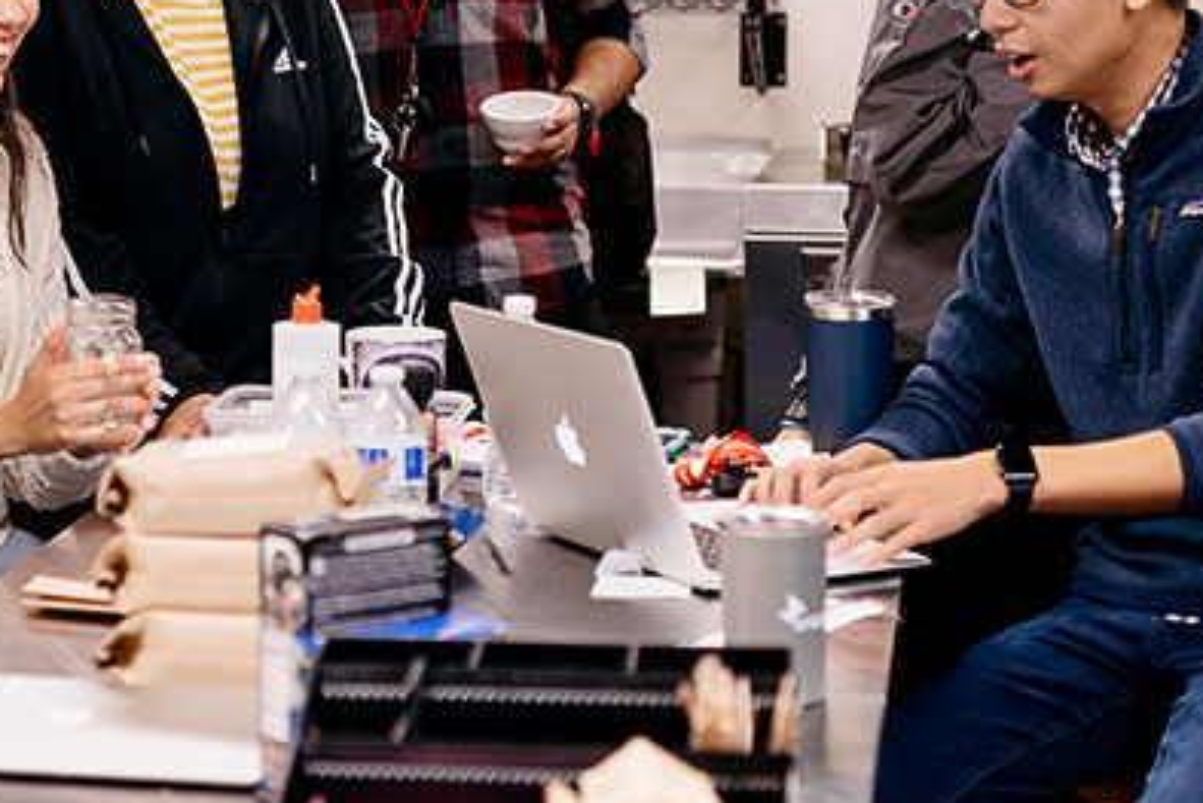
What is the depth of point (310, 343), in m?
2.684
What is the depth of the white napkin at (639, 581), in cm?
237.7
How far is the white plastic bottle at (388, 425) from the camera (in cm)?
257.4
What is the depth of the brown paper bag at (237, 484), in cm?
210.2
